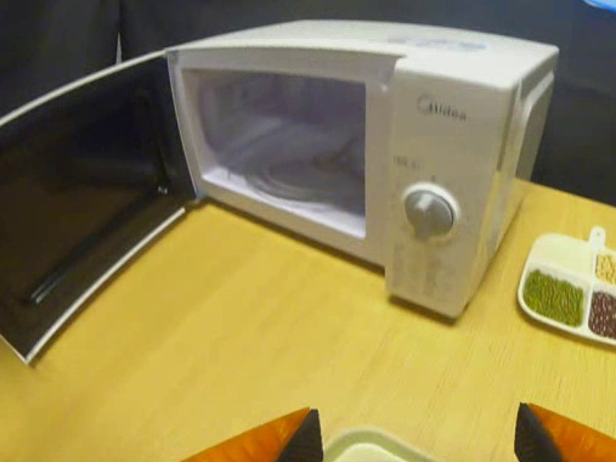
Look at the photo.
Input: The spot at (107, 159) vs the open oven located at (367, 145): is the first one farther from the camera?
Output: Yes
Input: Estimate how far the spot at (108, 288) lies from the open oven located at (367, 145) in the physical scene.
Output: 0.341 m
Input: What distance is there between the spot at (525, 313) and the spot at (107, 159)?
Output: 0.477 m
Input: Let me know the depth of the spot at (295, 60).
Output: 0.277 m
